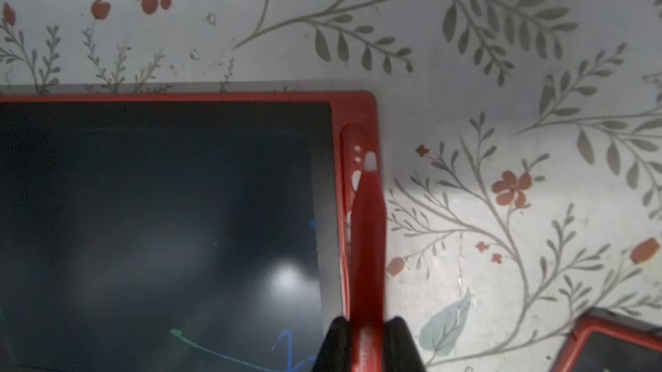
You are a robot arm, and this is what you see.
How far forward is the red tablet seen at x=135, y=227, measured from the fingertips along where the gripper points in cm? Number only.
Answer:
5.1
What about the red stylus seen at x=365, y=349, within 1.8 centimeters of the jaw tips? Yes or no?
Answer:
yes
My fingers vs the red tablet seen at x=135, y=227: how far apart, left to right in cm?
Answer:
left by 10.1
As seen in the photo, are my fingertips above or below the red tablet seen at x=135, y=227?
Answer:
below
